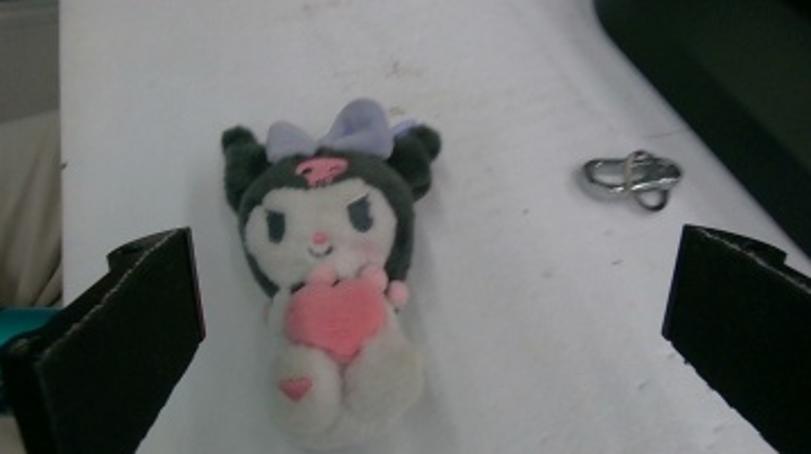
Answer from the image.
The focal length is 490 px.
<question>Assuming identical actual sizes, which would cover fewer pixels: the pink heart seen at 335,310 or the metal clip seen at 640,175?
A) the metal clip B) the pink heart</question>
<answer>A</answer>
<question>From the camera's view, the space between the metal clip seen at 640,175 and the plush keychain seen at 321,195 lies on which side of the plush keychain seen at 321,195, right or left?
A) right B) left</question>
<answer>A</answer>
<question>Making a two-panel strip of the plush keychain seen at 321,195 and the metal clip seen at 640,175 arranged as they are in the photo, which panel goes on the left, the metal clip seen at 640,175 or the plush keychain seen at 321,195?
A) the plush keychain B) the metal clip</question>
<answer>A</answer>
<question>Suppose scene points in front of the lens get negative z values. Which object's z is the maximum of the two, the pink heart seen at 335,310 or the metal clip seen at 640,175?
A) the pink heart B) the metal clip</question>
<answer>A</answer>
